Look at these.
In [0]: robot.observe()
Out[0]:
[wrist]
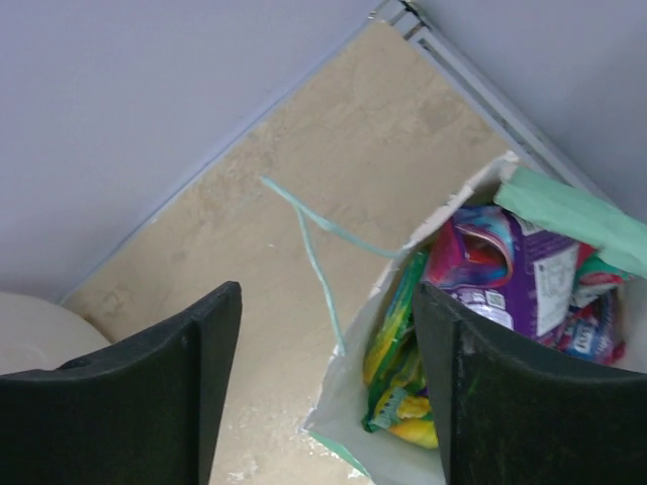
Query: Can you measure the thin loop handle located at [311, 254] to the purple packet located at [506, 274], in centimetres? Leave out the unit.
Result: 27
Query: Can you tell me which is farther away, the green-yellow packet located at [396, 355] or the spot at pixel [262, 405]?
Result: spot at pixel [262, 405]
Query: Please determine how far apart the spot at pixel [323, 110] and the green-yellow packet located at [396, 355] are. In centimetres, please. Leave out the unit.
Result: 33
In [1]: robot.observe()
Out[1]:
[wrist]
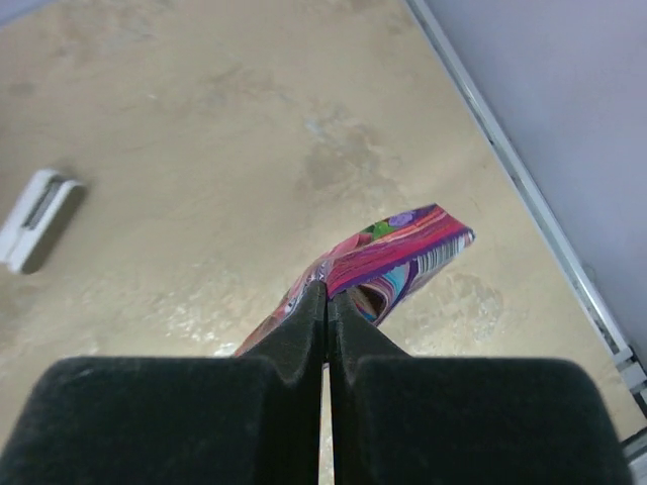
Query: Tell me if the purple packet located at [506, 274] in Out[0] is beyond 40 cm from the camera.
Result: no
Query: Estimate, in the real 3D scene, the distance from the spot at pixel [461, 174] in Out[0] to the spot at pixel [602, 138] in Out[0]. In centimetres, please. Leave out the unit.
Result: 13
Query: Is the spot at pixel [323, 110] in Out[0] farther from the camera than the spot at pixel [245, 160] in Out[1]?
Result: yes
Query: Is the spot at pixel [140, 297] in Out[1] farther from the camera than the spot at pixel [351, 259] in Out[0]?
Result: no
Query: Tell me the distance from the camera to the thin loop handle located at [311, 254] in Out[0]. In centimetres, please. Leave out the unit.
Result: 48
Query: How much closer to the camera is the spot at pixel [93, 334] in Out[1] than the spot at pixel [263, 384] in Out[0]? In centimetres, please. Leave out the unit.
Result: 8
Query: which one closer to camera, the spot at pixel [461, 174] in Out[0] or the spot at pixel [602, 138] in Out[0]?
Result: spot at pixel [602, 138] in Out[0]
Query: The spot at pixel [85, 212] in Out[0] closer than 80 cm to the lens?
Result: yes
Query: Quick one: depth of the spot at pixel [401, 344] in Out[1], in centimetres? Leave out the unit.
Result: 41
